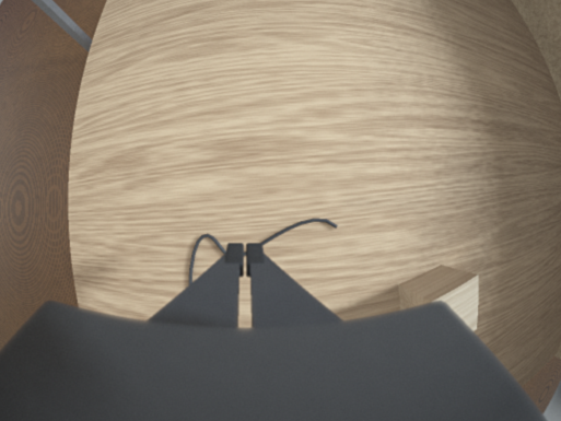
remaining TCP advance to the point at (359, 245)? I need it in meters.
0.055 m

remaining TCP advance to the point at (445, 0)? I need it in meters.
0.148 m

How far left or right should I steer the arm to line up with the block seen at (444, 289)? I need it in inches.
right 5.8 in

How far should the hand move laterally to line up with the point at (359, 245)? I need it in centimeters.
right 9.3 cm

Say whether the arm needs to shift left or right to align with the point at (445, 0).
right

